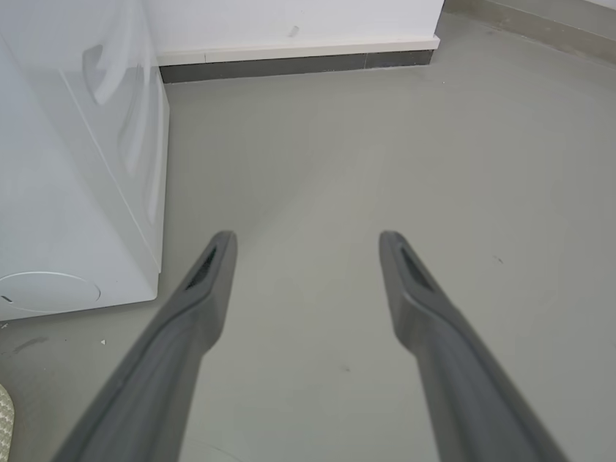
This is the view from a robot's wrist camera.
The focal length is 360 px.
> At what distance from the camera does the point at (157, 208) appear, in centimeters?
56.6 cm
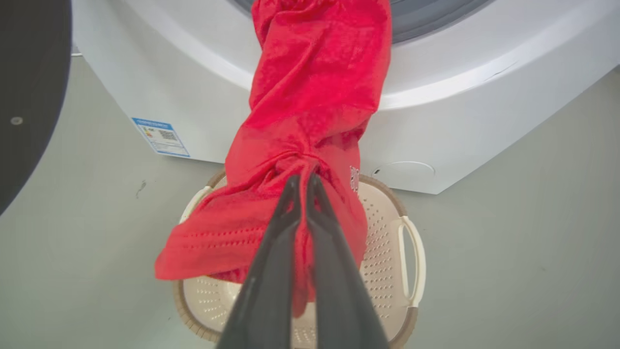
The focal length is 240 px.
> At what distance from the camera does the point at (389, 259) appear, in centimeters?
36.3 cm
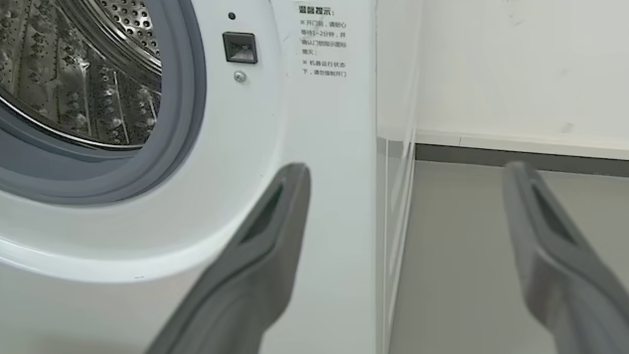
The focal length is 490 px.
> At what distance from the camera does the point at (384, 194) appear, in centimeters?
42.7 cm
